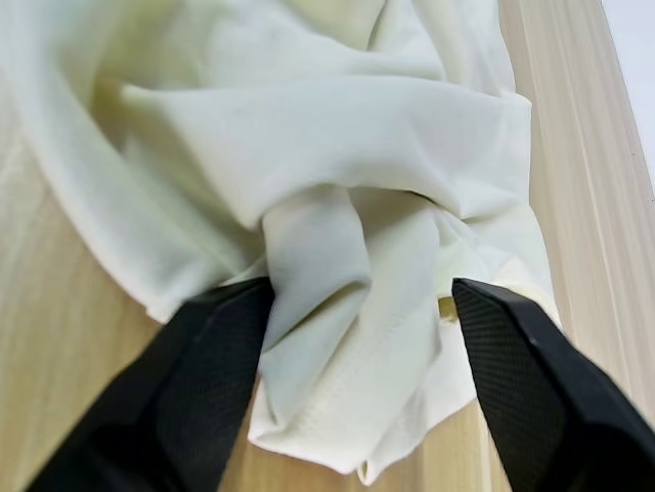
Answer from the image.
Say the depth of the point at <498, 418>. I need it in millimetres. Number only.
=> 73
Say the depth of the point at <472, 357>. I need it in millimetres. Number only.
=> 85
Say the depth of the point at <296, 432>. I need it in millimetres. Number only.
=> 85
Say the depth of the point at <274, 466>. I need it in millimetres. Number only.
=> 89
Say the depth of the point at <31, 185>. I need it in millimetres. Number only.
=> 73
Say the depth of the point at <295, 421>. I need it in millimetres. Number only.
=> 85
